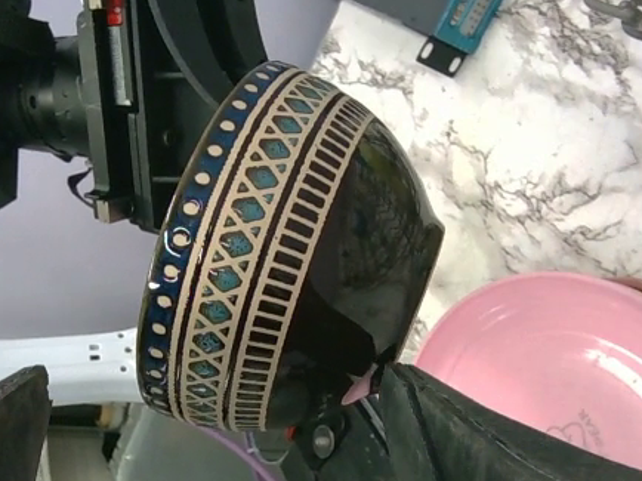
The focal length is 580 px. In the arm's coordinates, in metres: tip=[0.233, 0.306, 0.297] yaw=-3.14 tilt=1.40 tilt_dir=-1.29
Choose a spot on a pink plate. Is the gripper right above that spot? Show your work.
Pink plate: pixel (577, 355)
Spot straight below the gripper: (218, 376)
Gap right in the image ≈ -0.034 m (as if seen from straight overhead; perspective puts the point's pixel right of the landing spot)
Gap up in the image ≈ 0.044 m
Image right, in the arm's axes = (cos(yaw), sin(yaw)) = (cos(-3.14), sin(-3.14)) = (-1.000, -0.002)
Image up, in the arm's axes = (-sin(yaw), cos(yaw)) = (0.002, -1.000)
Move = gap right × image right + gap up × image up = -0.034 × (-1.000, -0.002) + 0.044 × (0.002, -1.000) = (0.034, -0.044) m
New position = tip + move = (0.233, 0.306) + (0.034, -0.044) = (0.267, 0.262) m
Length of the move = √(0.034² + (-0.044)²) = 0.056 m
Lined up (within 0.02 m)? 0.056 ≥ 0.02, so no
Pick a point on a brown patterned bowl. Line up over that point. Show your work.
Brown patterned bowl: pixel (301, 237)
Spot straight below the gripper: (218, 376)
Gap right in the image ≈ 0.037 m
Gap up in the image ≈ 0.023 m
Image right, in the arm's axes = (cos(yaw), sin(yaw)) = (cos(-3.14), sin(-3.14)) = (-1.000, -0.002)
Image up, in the arm's axes = (-sin(yaw), cos(yaw)) = (0.002, -1.000)
Move = gap right × image right + gap up × image up = 0.037 × (-1.000, -0.002) + 0.023 × (0.002, -1.000) = (-0.037, -0.023) m
New position = tip + move = (0.233, 0.306) + (-0.037, -0.023) = (0.196, 0.283) m
Length of the move = √((-0.037)² + (-0.023)²) = 0.044 m
Lined up before moving (within 0.02 m)? 0.044 ≥ 0.02, so no
